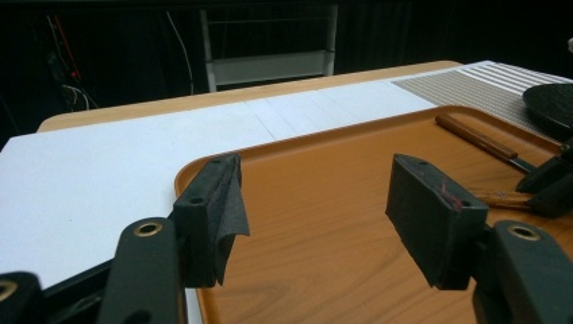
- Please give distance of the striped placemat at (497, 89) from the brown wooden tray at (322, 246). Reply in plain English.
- In the real scene, the striped placemat at (497, 89) and the brown wooden tray at (322, 246) are separated by 448 mm, point to point.
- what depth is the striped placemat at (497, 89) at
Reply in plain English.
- Along the camera's viewing axis, the striped placemat at (497, 89) is 469 mm out.
